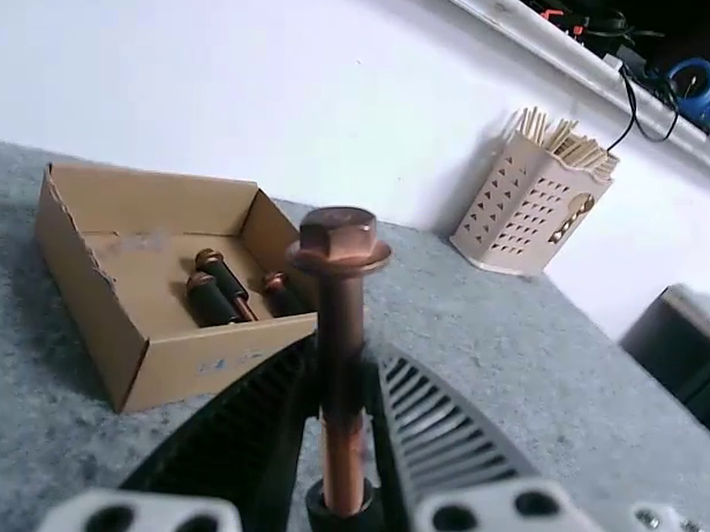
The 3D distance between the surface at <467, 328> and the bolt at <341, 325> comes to 0.40 meters.
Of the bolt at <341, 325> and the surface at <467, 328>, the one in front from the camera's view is the bolt at <341, 325>.
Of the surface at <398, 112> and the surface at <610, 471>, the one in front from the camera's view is the surface at <610, 471>.
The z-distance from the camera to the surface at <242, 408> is 0.10 meters.
